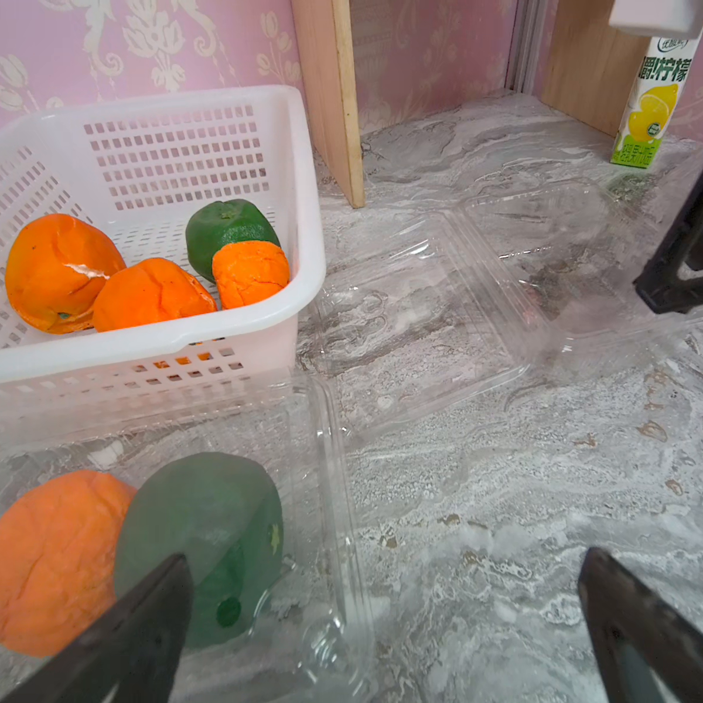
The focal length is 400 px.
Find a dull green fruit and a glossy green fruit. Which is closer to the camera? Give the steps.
Dull green fruit: at (206, 536), depth ~ 15.2 cm
Glossy green fruit: at (228, 228), depth ~ 30.8 cm
Comparison: 15.2 < 30.8
Answer: dull green fruit
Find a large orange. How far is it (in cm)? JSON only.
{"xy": [57, 274], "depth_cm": 27.3}
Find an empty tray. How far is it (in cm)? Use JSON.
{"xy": [425, 316], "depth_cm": 32.2}
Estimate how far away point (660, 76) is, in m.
0.42
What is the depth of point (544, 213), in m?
0.42
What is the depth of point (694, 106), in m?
0.57
